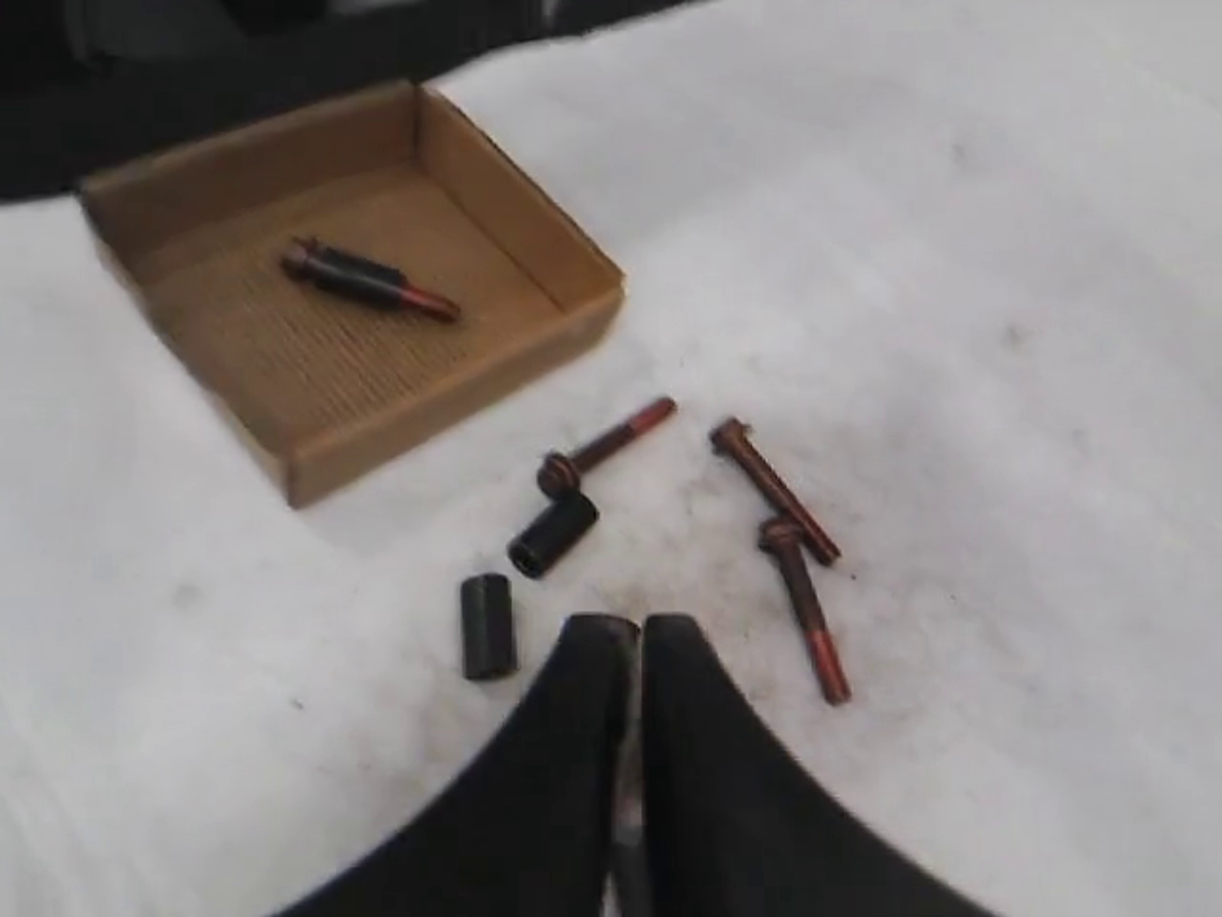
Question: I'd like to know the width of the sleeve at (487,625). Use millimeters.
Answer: About 18 mm

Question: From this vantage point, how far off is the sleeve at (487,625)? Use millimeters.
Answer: About 320 mm

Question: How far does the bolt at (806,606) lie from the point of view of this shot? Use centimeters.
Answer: About 35.9 cm

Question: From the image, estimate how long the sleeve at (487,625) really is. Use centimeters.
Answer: About 3.6 cm

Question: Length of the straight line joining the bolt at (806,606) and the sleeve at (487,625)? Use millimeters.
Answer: About 123 mm

